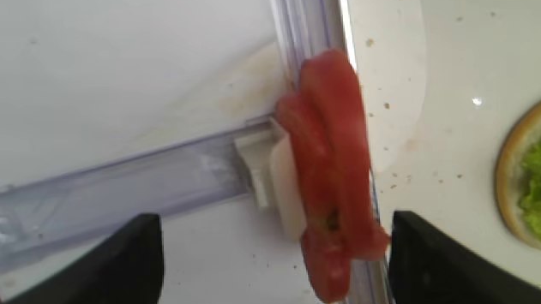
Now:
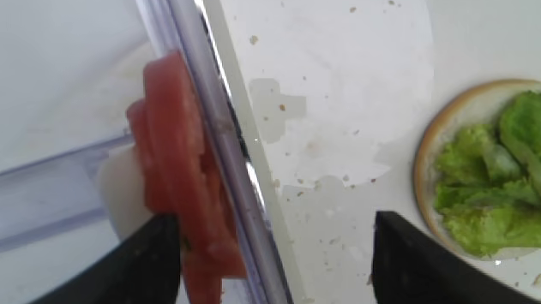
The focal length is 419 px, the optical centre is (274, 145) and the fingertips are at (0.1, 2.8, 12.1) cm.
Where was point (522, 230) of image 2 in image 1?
out of view
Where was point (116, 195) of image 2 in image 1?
[282, 180]
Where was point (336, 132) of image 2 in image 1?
[432, 130]
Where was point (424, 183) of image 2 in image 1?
[509, 180]
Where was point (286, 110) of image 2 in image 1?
[390, 109]
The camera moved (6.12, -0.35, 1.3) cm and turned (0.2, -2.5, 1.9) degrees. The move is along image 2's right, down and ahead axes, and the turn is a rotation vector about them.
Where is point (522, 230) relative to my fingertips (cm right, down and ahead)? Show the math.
In image 1: out of view, so can't triangulate
Estimated depth: about 20.6 cm
Right of the camera = (x - centre x) * depth / focal length = (522 - 274) * 20.6 / 419 = 12.2 cm
Down from the camera = (y - centre y) * depth / focal length = (230 - 145) * 20.6 / 419 = 4.2 cm
Offset = (right, down, depth) - fingertips = (12.2, 4.2, 20.6) - (0.1, 2.8, 12.1) = (12.1, 1.4, 8.5) cm
Between the fingers? no
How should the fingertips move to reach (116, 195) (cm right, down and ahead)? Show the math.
In image 1: (282, 180)
Lens distortion: small
Without the rotation = (282, 180) rotated by (-0.2, 2.5, -1.9) degrees = (302, 181)
Disparity in x = 302 - 116 = 186 px
Pixels from centre = 302 - 274 = 28 px
Depth = (focal length * move right - pixels from centre * move ahead) / disparity = (419 * 6.12 - 28 * 1.3) / 186 = (2564.28 - 36.4) / 186 = 2527.88 / 186 = 13.6 cm
Right of the camera = (x - centre x) * depth / focal length = (116 - 274) * 13.6 / 419 = -5.1 cm
Down from the camera = (y - centre y) * depth / focal length = (195 - 145) * 13.6 / 419 = 1.6 cm
Offset = (right, down, depth) - fingertips = (-5.1, 1.6, 13.6) - (0.1, 2.8, 12.1) = (-5.2, -1.2, 1.5) cm
Between the fingers? no
